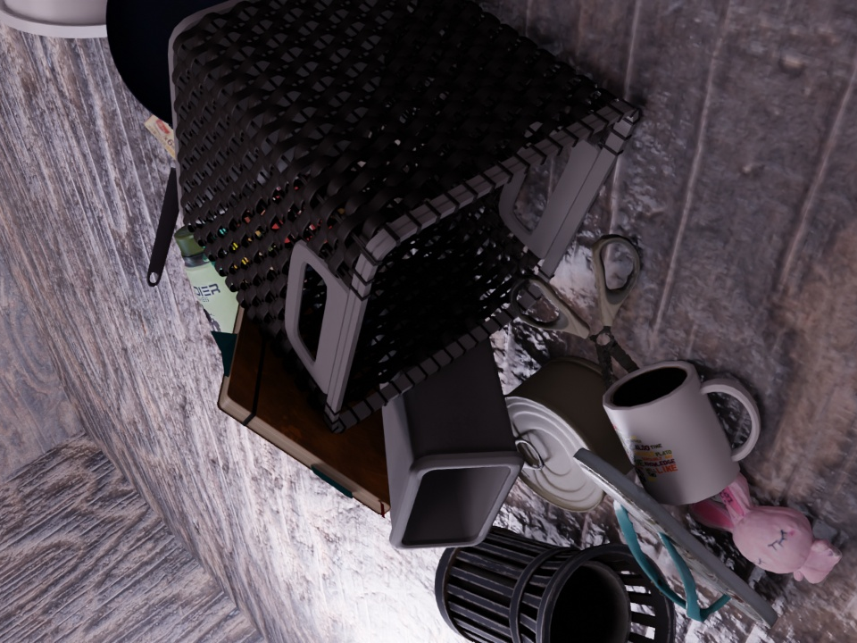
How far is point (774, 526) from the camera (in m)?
0.633
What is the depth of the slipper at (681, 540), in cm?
68.7
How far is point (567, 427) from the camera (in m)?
0.726
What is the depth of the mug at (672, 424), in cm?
64.7
